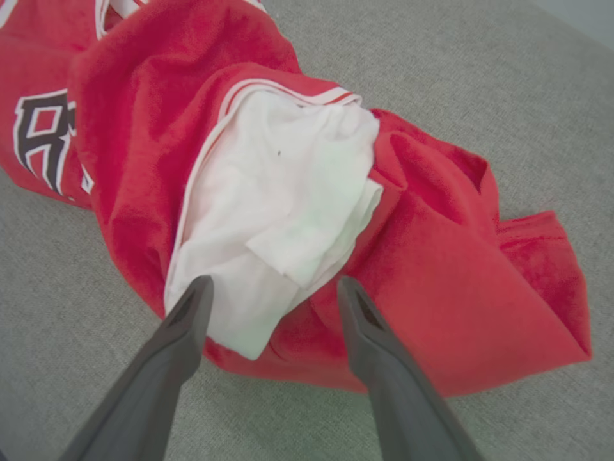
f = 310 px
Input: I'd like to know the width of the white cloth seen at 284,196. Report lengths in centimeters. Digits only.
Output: 6.5
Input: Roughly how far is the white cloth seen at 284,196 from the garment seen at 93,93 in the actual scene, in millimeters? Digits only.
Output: 82
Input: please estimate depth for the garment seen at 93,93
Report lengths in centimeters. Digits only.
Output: 11.7
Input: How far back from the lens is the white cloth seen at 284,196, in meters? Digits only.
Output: 0.110
